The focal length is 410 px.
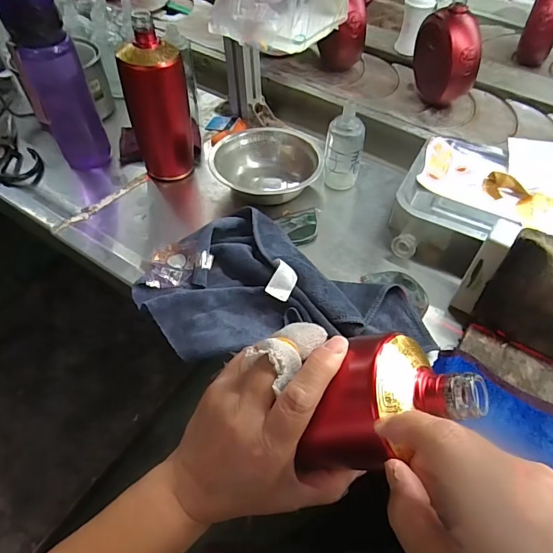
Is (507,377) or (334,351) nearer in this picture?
(334,351)

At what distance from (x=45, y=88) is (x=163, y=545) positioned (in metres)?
0.573

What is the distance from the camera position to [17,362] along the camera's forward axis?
1071 millimetres

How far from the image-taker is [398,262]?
1.751 feet

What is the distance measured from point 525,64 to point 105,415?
1.238 m

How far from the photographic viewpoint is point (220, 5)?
515 millimetres

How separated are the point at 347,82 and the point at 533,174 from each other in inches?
15.76

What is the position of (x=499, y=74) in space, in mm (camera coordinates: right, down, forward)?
(445, -400, 815)

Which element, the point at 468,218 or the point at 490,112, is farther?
the point at 490,112

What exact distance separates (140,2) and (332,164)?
29.64 inches

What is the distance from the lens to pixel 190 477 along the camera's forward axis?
255 millimetres

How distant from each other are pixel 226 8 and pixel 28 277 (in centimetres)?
100.1

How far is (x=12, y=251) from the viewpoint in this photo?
1219mm

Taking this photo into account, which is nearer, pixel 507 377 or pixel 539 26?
pixel 507 377

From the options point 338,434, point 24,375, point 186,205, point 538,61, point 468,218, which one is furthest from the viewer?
point 24,375

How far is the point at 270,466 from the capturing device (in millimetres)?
230

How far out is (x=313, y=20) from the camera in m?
0.538

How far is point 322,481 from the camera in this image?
25.1 cm

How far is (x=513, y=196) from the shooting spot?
54.4cm

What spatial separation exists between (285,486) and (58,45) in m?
0.593

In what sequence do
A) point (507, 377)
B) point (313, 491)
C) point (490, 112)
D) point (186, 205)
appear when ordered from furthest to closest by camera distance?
point (490, 112) > point (186, 205) > point (507, 377) > point (313, 491)

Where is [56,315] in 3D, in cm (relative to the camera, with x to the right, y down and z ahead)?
(-60.4, 11.2, 114.8)

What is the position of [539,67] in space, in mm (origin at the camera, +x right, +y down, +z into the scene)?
(544, -429, 842)
